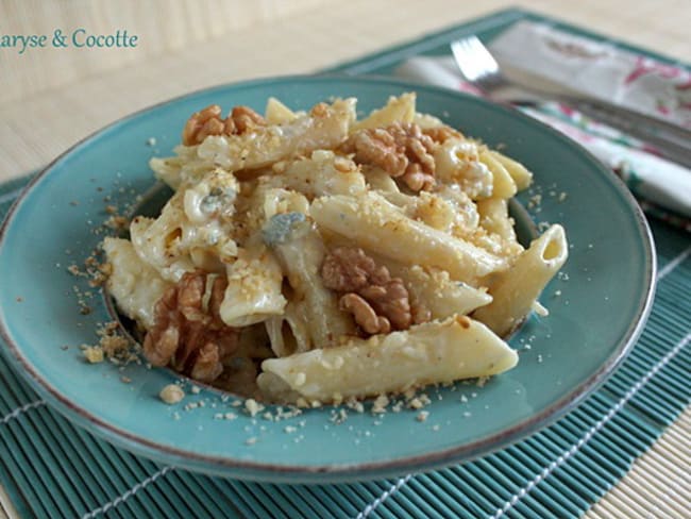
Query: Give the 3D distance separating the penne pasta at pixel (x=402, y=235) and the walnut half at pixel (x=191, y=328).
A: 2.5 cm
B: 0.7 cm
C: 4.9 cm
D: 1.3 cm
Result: C: 4.9 cm
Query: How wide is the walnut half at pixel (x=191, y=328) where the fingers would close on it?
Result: 2.2 cm
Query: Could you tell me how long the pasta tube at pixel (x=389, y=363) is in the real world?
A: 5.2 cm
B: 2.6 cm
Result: A: 5.2 cm
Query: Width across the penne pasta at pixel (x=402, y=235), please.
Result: 0.9 cm
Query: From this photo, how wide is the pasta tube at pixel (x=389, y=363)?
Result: 1.1 cm
